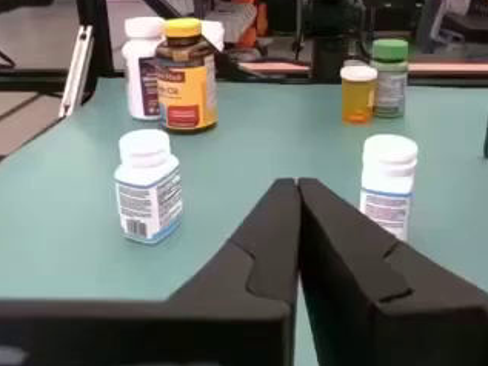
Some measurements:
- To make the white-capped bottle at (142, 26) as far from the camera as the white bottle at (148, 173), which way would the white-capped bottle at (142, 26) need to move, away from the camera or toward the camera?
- Toward the camera.
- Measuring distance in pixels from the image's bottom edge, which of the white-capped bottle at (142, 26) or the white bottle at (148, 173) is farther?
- The white-capped bottle.
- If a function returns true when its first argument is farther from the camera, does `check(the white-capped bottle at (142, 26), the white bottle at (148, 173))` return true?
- Yes.
